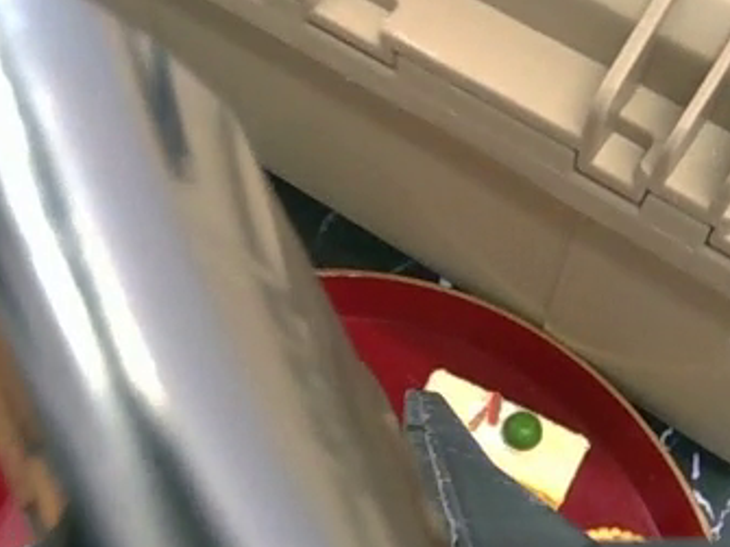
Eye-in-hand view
camera depth of point [602, 131]:
23 cm
point [186, 55] distance from lens:
40 cm
less depth (point [325, 92] vs point [591, 55]):
point [591, 55]
point [617, 205] depth:
25 cm
point [574, 502] depth estimate:
37 cm
point [186, 55] ↔ point [325, 92] distance:
8 cm
distance between point [602, 131] and point [212, 64]:
20 cm
sensor-to-point [212, 64] distance:
39 cm
